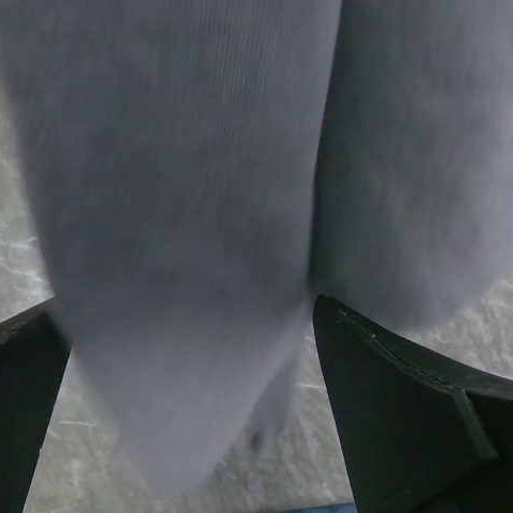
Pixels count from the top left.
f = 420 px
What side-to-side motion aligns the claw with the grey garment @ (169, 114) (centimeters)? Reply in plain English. The left-right offset of the grey garment @ (169, 114) with respect to the end effector is 0.4 cm to the left.
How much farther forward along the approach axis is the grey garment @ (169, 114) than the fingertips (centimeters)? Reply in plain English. Only counting the approach direction, the grey garment @ (169, 114) is forward of the fingertip plane by 1.2 cm.
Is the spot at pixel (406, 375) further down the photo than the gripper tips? Yes.
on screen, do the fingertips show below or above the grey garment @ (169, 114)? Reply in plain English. In the picture, the fingertips are below the grey garment @ (169, 114).
